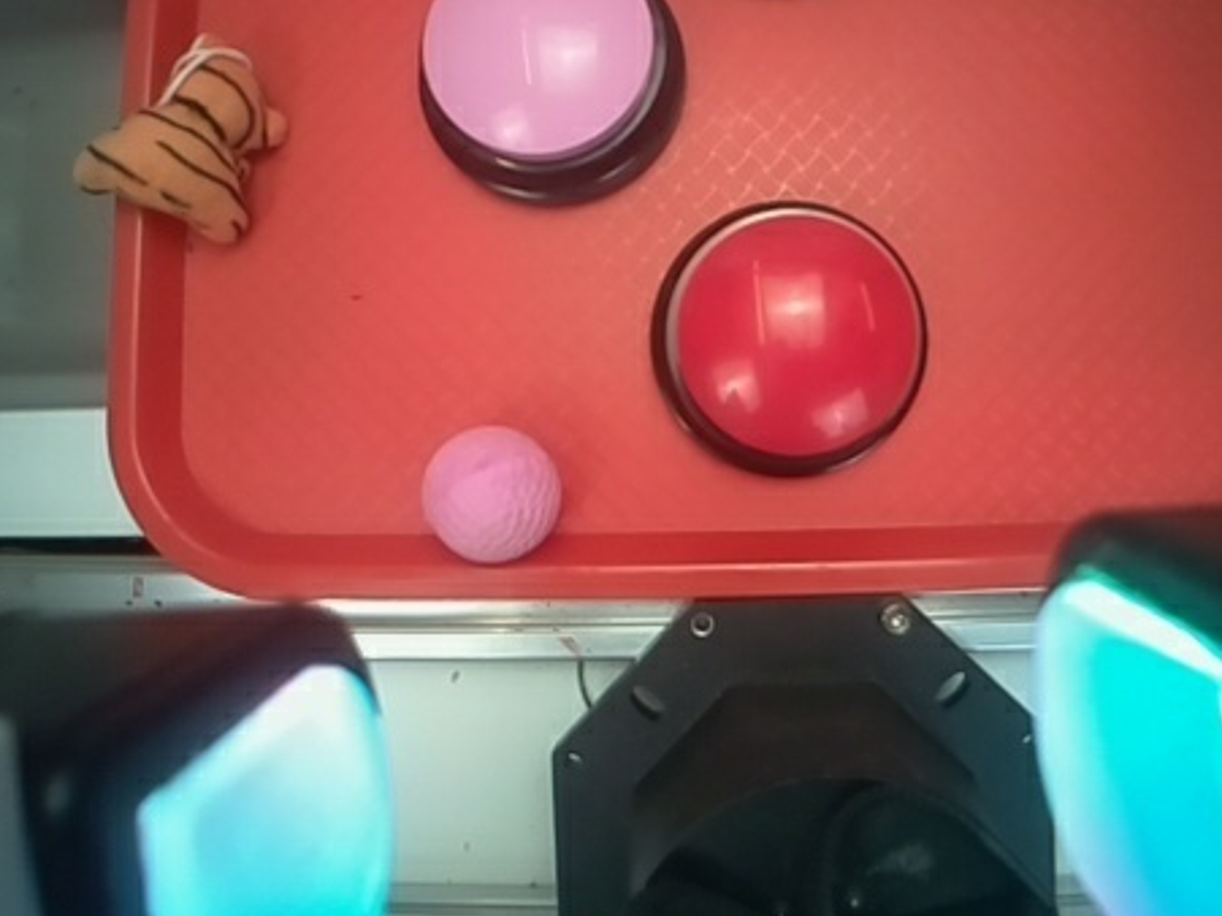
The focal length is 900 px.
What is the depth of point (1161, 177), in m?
0.30
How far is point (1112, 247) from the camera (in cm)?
29.9
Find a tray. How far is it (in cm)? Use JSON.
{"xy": [1120, 212], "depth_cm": 30.0}
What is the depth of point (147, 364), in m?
0.28
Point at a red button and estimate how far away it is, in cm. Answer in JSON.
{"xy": [792, 331], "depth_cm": 25.9}
